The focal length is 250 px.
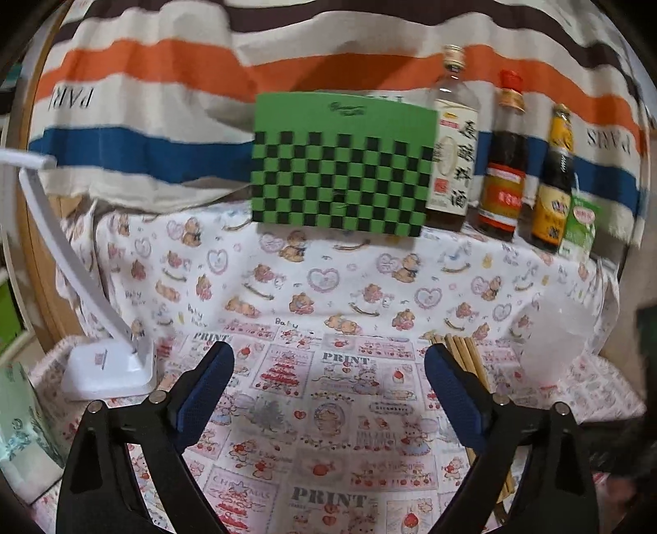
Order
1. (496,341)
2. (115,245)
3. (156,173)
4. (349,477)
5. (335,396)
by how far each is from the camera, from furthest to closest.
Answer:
1. (496,341)
2. (115,245)
3. (156,173)
4. (335,396)
5. (349,477)

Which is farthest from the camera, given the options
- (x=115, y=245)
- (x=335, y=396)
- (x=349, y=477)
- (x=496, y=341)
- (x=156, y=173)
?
(x=496, y=341)

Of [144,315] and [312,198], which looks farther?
[144,315]

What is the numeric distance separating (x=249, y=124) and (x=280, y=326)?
0.868 feet

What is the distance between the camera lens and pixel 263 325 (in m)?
0.318

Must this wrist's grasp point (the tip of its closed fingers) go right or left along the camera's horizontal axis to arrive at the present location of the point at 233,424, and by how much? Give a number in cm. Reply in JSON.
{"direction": "left", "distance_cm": 8.1}

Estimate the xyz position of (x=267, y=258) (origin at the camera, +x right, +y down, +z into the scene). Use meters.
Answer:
(-0.067, -0.018, 0.281)

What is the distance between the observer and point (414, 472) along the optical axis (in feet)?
0.481

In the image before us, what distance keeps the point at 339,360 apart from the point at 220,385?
199mm

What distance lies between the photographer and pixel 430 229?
27.2 cm

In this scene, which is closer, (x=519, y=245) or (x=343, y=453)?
(x=343, y=453)

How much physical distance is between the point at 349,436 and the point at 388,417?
0.043 m

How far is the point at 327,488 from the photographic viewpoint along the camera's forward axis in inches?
5.33

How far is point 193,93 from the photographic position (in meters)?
0.214

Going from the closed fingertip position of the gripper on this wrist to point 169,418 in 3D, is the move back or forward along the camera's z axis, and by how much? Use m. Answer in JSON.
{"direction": "back", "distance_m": 0.072}

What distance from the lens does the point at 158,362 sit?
238 millimetres

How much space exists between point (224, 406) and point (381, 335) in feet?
0.696

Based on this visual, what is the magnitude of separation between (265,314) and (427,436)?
0.771 ft

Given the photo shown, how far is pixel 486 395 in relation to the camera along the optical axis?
0.221 feet

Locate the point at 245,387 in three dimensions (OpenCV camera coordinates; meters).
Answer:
(-0.080, 0.112, 0.222)

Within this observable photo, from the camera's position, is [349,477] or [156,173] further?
[156,173]

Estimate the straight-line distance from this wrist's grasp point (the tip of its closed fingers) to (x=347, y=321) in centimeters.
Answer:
18.8

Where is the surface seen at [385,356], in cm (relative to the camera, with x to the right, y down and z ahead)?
(7.0, 9.9, 28.5)

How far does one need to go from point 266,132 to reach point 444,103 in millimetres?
206

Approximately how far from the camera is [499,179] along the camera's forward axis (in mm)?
260

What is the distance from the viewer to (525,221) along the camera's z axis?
32.4cm

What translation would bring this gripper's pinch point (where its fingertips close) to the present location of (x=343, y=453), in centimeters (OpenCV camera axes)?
(1.4, 11.0, 3.6)
